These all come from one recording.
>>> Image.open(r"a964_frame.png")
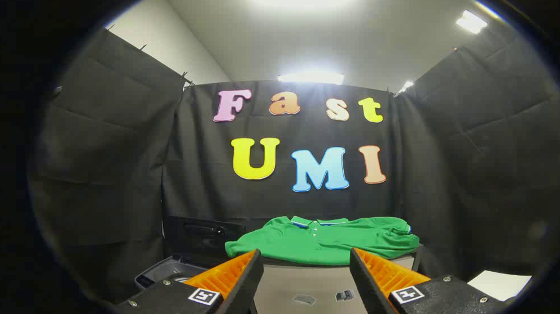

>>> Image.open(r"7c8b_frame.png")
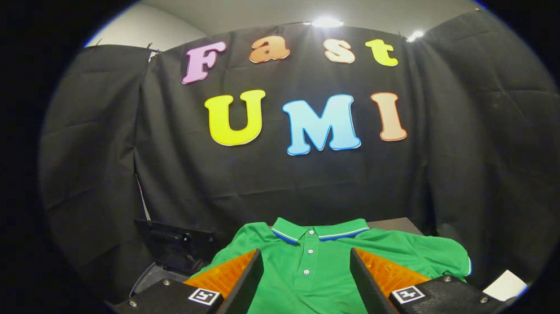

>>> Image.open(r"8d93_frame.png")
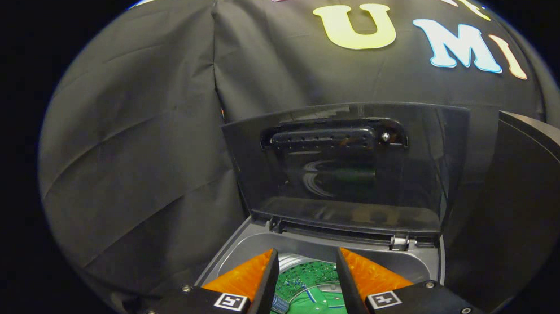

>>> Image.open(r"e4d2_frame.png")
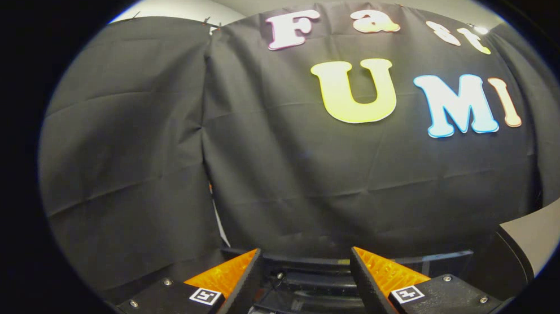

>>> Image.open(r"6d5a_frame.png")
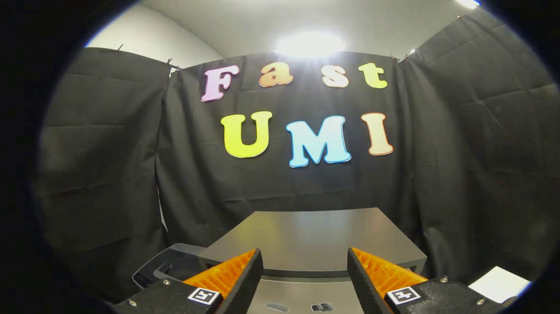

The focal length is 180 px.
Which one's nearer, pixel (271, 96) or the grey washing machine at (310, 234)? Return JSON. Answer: {"value": "grey washing machine at (310, 234)"}
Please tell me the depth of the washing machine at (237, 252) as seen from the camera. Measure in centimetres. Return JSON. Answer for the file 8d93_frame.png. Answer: {"value_cm": 27.6}
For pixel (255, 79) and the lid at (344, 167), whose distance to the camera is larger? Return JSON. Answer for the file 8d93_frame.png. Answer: {"value": "pixel (255, 79)"}
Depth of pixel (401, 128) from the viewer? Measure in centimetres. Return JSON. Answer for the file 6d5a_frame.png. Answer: {"value_cm": 90.2}
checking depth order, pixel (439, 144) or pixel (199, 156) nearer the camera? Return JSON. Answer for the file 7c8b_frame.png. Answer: {"value": "pixel (439, 144)"}
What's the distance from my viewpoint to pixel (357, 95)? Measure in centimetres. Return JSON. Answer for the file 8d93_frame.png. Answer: {"value_cm": 60.3}
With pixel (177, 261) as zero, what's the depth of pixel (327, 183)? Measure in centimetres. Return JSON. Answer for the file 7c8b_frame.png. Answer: {"value_cm": 41.0}
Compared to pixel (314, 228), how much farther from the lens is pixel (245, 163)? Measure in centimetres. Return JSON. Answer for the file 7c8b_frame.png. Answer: {"value_cm": 60.6}
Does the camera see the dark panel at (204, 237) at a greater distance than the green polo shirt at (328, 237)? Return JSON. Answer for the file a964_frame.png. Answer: {"value": true}
